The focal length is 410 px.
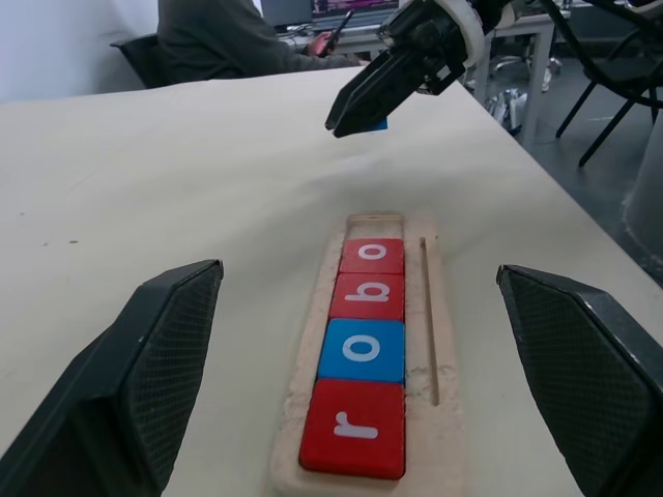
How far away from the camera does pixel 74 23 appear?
85.4 centimetres

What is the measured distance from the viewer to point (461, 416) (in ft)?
0.41

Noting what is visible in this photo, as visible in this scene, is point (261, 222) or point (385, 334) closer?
point (385, 334)

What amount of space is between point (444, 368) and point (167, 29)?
1093mm

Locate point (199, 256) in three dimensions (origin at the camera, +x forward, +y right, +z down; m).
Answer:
(0.232, -0.075, 0.003)

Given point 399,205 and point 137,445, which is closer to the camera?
point 137,445

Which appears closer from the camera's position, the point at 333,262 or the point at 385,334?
the point at 385,334

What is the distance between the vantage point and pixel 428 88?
276mm

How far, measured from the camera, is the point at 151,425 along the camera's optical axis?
64 mm

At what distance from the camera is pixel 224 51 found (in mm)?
962

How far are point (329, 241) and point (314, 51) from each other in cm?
118.8

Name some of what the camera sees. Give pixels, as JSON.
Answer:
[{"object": "table", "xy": [212, 140]}]

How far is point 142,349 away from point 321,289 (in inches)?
4.96

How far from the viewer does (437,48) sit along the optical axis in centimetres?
25.1

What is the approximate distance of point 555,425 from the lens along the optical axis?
77 millimetres

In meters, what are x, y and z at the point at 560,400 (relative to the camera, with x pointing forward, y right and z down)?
(0.076, 0.044, 0.028)

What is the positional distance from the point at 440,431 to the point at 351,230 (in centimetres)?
12.9

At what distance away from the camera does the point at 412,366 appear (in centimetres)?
14.2
